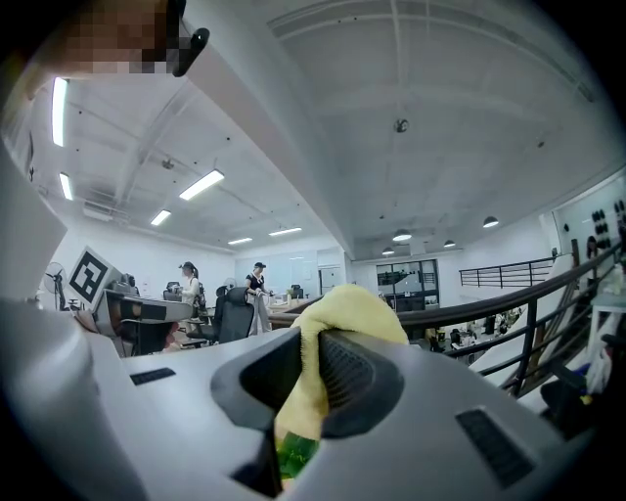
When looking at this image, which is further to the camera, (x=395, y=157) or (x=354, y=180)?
(x=354, y=180)

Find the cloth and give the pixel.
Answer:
[342, 308]

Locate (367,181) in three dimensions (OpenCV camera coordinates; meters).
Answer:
(1.388, -1.780, 3.348)

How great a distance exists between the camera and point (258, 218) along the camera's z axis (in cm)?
535.5

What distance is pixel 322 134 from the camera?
2.133 meters

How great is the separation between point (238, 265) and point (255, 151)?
5238 mm

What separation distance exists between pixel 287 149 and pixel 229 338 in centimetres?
166.8

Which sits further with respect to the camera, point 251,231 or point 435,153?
point 251,231

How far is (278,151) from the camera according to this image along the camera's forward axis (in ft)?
3.176

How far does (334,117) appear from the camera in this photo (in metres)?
1.815

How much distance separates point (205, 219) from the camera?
4.952m

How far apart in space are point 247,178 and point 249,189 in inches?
18.16

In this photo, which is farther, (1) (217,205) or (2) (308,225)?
(2) (308,225)

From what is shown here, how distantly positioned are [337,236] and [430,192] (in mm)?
3239

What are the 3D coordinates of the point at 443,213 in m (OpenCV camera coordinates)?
(5.129, -1.514, 4.514)

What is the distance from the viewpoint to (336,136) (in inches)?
85.21

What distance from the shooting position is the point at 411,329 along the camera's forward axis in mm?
555

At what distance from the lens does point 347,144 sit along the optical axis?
2.325 meters
